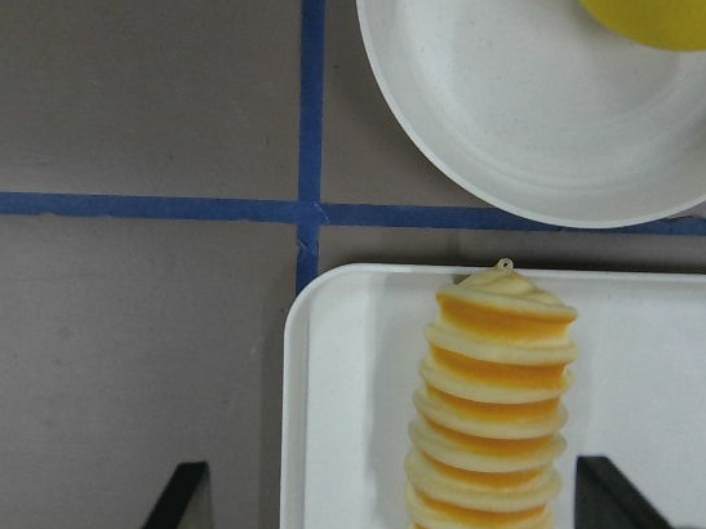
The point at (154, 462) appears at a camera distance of 288 millimetres.
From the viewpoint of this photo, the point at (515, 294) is 240 millimetres away.
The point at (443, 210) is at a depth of 269 millimetres.
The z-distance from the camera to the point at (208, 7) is 248 millimetres.
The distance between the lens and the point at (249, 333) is 277 millimetres.
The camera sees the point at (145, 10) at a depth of 247 millimetres.
